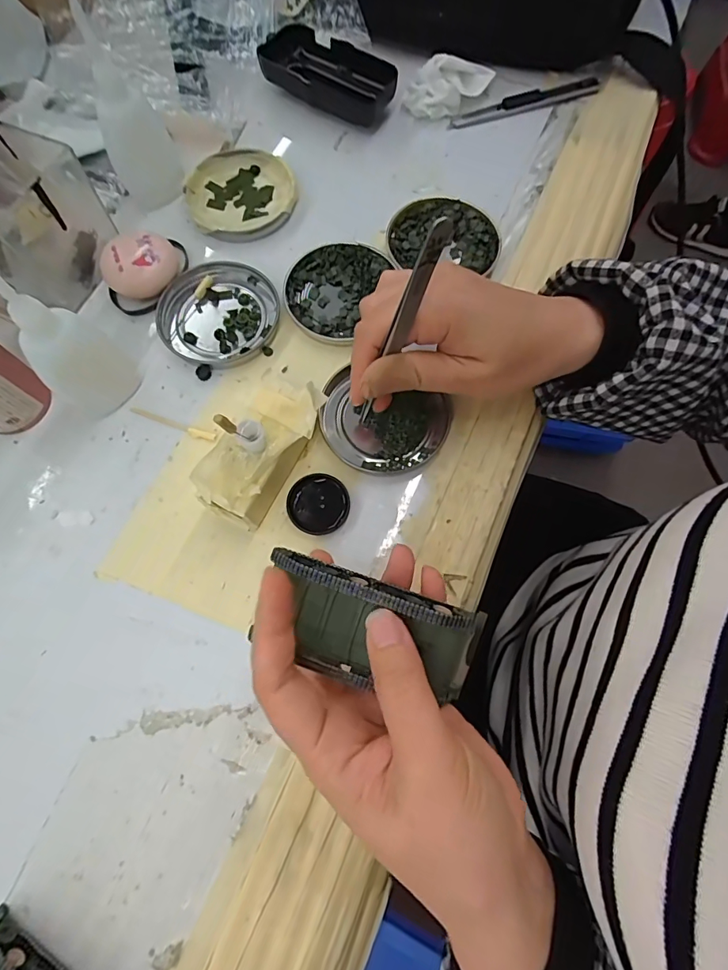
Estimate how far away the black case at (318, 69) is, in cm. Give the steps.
Endpoints: (262, 43), (389, 103)
Real size ≈ 11.3 cm
Apparent size = sqrt((389 - 262)^2 + (103 - 43)^2) = 140 px
Focal length ≈ 450 px
Distance from the camera = focal length * real size / apparent size = 450 * 11.3 / 140 = 36.3 cm
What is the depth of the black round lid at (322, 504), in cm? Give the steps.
Endpoints: (286, 504), (350, 504)
Real size ≈ 3.8 cm
Apparent size = 350 - 286 = 64 px
Distance from the camera = focal length * real size / apparent size = 450 * 3.8 / 64 = 26.7 cm
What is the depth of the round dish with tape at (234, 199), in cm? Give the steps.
Endpoints: (183, 192), (298, 192)
Real size ≈ 8.5 cm
Apparent size = 298 - 183 = 115 px
Distance from the camera = focal length * real size / apparent size = 450 * 8.5 / 115 = 33.3 cm
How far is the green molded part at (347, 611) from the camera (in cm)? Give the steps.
Endpoints: (269, 558), (482, 629)
Real size ≈ 9.8 cm
Apparent size = sqrt((482 - 269)^2 + (629 - 558)^2) = 225 px
Distance from the camera = focal length * real size / apparent size = 450 * 9.8 / 225 = 19.6 cm
